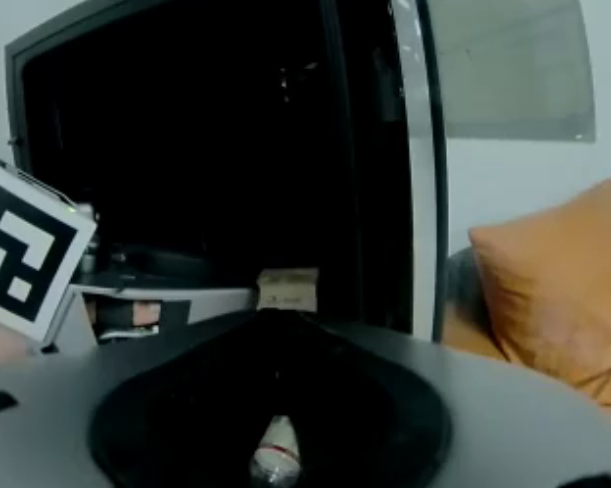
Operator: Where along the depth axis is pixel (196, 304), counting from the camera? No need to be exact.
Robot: 7 in
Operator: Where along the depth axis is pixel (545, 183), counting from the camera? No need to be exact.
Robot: 19 in
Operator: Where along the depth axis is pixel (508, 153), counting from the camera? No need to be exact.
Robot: 18 in
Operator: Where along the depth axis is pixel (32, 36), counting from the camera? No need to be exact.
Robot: 7 in
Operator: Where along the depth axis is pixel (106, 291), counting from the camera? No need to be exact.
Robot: 5 in
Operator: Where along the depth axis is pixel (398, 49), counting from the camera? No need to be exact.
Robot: 4 in
